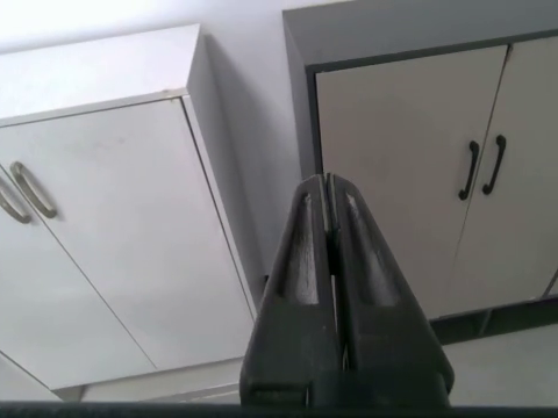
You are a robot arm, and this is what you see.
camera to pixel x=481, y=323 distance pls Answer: 116.2cm
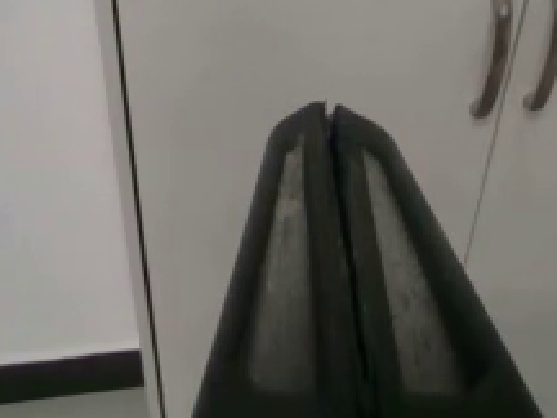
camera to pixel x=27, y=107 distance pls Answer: 92.7cm
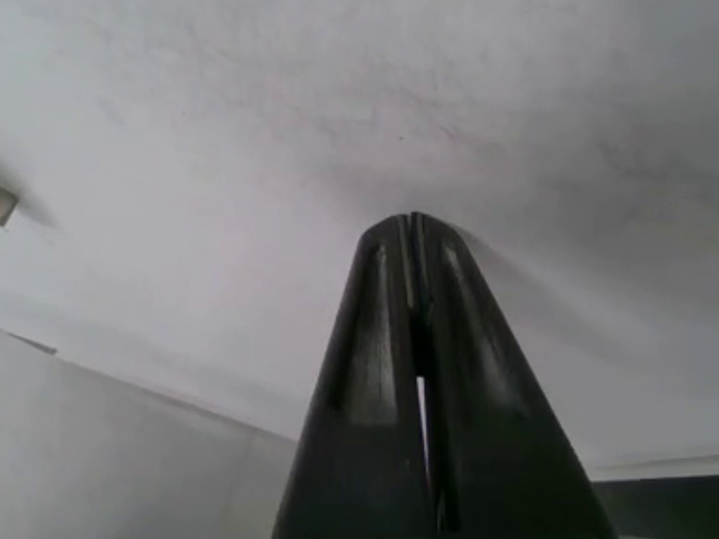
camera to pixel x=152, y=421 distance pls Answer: 91.0cm
